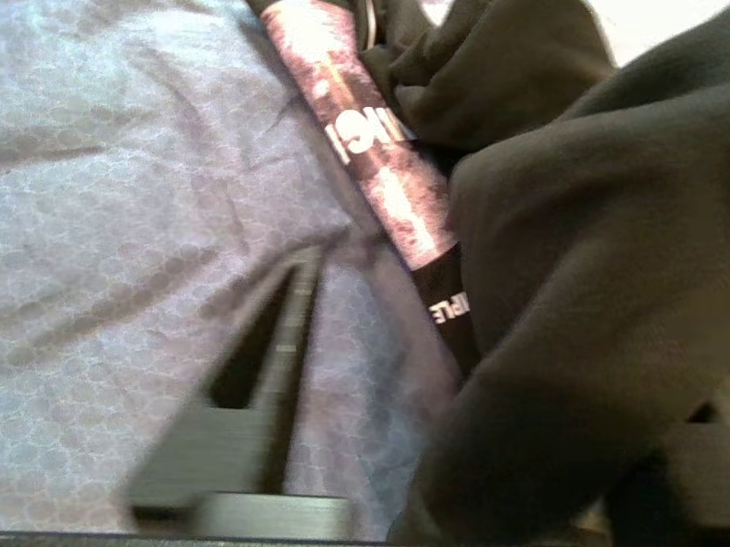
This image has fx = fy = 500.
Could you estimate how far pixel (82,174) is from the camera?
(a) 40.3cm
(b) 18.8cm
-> (b) 18.8cm
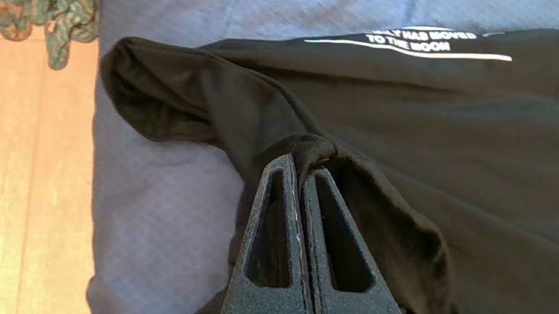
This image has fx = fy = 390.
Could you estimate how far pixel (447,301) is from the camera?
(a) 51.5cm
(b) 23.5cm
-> (b) 23.5cm
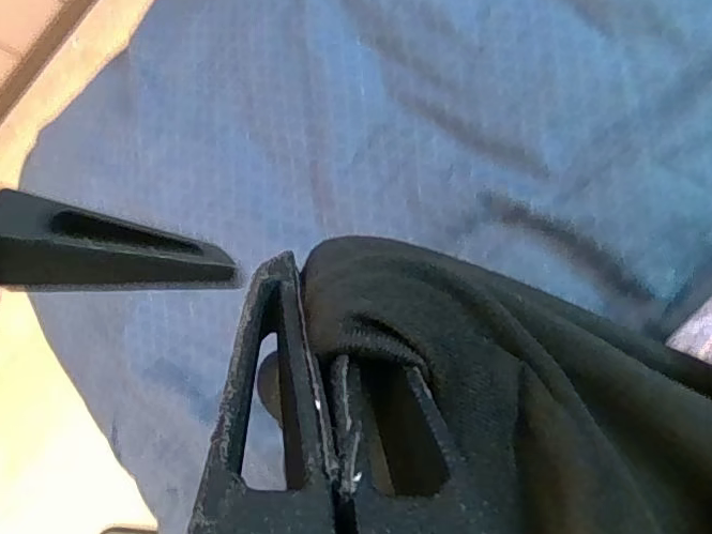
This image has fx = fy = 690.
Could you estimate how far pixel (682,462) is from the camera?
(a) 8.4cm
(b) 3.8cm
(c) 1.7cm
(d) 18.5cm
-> (d) 18.5cm
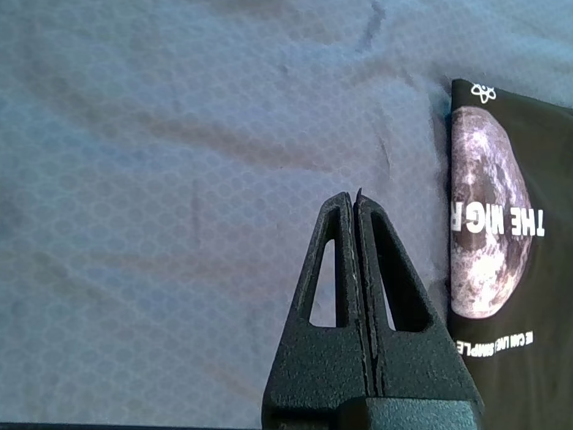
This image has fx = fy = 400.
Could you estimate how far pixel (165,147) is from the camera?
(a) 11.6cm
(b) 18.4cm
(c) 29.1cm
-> (b) 18.4cm
